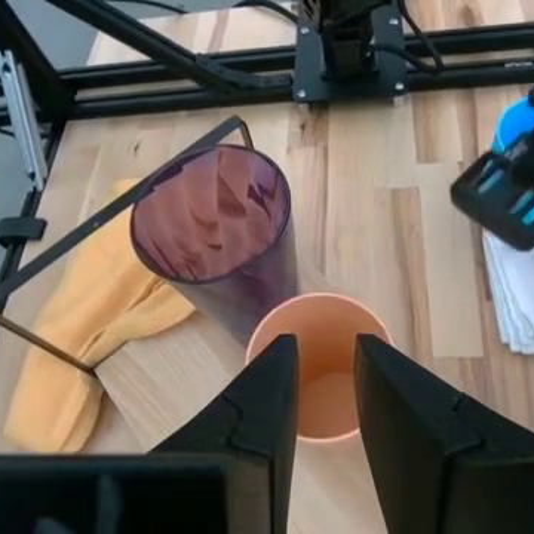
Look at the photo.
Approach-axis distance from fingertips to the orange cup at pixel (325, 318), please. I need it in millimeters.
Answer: 154
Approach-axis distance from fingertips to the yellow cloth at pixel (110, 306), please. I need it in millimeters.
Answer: 302
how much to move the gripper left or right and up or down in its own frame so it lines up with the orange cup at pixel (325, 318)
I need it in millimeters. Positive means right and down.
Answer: [12, 67]
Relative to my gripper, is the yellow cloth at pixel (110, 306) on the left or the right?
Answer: left
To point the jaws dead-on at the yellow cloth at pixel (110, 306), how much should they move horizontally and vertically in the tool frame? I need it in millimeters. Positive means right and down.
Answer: [-172, 129]
